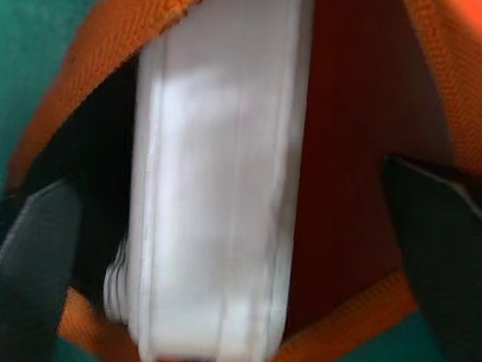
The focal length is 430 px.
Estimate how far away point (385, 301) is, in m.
0.095
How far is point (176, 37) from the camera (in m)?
0.072
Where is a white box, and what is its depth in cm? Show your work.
Position in the image: (220, 165)
Edges: (134, 137), (300, 154)
Apparent size = sqrt((300 - 134)**2 + (154 - 137)**2) = 167 px
True size ~ 3.1 cm
Depth = focal length * true size / apparent size = 430 * 3.1 / 167 = 8.0 cm
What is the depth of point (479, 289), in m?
0.064
